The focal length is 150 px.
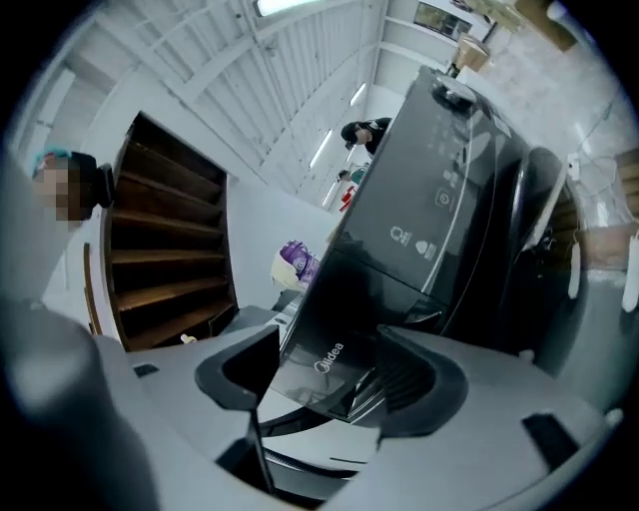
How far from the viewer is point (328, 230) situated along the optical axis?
1661mm

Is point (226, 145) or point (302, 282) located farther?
point (226, 145)

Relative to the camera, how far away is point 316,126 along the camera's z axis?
2943mm

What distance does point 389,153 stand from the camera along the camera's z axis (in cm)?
11.8

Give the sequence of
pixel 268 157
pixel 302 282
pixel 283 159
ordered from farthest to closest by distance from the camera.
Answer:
pixel 283 159, pixel 268 157, pixel 302 282

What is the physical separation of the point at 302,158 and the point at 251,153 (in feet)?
5.593

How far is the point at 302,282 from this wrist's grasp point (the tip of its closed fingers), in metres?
0.419

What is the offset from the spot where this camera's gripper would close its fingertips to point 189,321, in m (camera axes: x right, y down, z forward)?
(-1.115, 0.511, 0.853)

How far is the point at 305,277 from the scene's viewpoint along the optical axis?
0.512 meters

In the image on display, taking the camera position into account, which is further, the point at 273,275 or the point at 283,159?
the point at 283,159

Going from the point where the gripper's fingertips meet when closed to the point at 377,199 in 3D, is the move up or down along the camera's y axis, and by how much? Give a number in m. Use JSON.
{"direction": "up", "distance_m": 0.101}

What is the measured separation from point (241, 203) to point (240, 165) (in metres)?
0.488

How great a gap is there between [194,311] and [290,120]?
3.166 metres

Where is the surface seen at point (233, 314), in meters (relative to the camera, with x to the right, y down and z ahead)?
(-1.058, 0.709, 1.558)

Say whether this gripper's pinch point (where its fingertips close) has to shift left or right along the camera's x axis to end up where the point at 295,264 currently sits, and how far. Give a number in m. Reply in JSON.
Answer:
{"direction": "left", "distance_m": 0.085}

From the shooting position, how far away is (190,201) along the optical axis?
1.090 metres

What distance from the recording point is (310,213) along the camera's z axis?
1.679 metres

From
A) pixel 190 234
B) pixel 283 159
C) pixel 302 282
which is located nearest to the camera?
pixel 302 282

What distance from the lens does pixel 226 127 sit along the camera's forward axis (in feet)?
4.152

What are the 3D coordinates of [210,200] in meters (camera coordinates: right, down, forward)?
(-1.303, -0.629, 1.454)

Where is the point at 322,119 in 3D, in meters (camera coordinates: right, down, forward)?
(-0.006, -3.344, 3.002)

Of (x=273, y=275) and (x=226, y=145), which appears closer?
(x=273, y=275)

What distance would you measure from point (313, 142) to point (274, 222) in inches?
116.40

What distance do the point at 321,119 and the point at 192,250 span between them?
390.6 centimetres

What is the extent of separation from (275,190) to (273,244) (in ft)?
2.174

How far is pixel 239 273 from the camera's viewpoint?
1.587m

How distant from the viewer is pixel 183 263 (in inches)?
39.45
